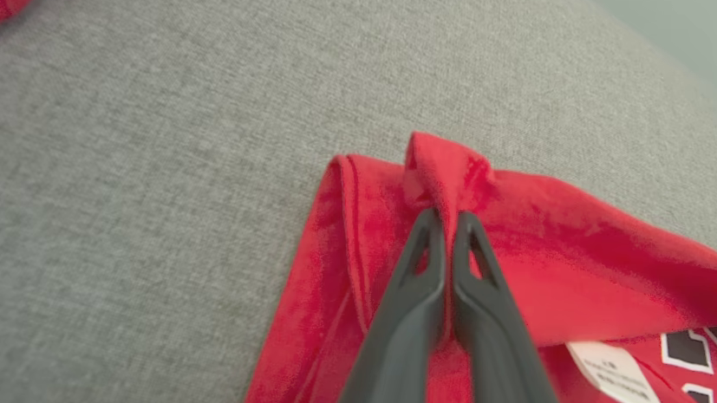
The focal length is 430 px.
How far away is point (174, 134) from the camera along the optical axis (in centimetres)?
11.7

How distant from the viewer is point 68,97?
11.2cm

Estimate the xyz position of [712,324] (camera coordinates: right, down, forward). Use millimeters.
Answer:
(140, 50, 146)

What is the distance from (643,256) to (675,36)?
665mm

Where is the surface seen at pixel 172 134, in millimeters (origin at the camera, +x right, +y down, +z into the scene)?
(-46, -17, 117)

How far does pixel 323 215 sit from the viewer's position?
0.120 metres

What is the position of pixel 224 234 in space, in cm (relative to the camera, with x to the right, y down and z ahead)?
(-3.2, 0.8, 11.0)

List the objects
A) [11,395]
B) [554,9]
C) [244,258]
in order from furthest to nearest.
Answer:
[554,9] > [244,258] > [11,395]

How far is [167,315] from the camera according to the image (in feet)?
0.324

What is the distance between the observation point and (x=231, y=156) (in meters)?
0.119

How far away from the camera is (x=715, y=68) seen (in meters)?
0.608

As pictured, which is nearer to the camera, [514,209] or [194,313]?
[194,313]

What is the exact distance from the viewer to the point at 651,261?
0.137m

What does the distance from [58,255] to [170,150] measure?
3.3 cm

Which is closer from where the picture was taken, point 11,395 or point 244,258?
point 11,395

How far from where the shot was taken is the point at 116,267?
0.100 metres

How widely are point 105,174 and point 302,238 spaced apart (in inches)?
1.83

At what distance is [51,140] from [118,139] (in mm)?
13

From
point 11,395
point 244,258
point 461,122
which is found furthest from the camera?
point 461,122

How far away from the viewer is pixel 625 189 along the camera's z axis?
0.580 ft

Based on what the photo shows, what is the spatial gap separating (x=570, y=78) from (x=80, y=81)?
0.201 metres

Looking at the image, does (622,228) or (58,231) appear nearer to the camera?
(58,231)
